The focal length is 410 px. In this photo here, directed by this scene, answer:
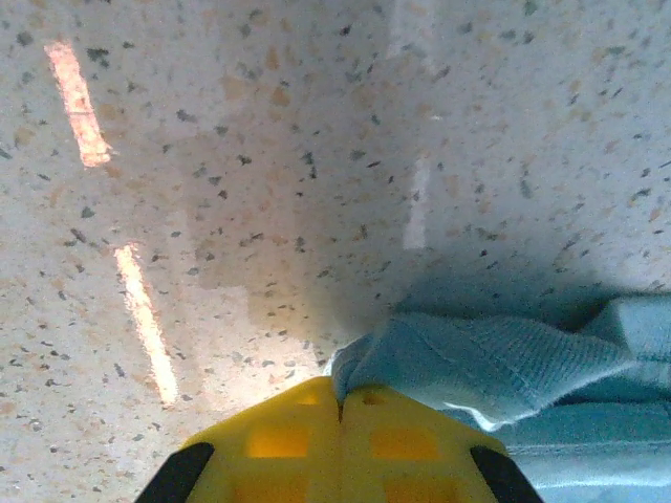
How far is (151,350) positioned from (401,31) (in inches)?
3.52

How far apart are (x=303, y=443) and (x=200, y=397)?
1.89 inches

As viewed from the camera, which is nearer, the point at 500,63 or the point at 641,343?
the point at 500,63

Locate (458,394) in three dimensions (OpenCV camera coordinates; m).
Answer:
(0.027, 0.031, 0.089)

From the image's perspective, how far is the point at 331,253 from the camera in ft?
0.299

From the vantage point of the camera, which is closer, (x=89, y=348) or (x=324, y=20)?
(x=324, y=20)

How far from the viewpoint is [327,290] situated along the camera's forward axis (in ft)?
0.313

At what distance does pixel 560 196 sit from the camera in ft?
0.292

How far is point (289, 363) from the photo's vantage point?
10.5 cm

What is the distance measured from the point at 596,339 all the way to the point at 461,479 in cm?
6.2

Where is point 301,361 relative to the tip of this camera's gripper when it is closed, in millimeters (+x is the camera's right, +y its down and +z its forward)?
(-10, -6, 11)

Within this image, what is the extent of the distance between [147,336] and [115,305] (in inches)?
0.42

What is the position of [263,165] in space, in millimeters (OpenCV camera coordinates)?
(-14, -17, 81)

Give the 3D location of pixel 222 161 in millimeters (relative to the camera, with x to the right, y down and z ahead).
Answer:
(-22, -18, 80)

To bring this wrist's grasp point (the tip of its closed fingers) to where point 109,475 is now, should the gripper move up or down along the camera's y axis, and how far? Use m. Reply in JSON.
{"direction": "down", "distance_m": 0.032}

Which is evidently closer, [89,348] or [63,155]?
[63,155]

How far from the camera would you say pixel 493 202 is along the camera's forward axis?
0.089 metres

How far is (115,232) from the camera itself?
0.280ft

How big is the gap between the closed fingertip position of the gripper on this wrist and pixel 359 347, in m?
0.013

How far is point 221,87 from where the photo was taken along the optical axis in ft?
0.243

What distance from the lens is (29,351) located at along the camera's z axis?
97mm

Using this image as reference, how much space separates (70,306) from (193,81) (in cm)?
5.9

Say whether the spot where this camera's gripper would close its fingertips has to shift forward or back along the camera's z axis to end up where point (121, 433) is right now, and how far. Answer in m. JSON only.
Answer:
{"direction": "forward", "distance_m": 0.019}

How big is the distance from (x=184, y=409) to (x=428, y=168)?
88 millimetres

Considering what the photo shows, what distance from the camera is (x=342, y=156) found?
0.082 metres
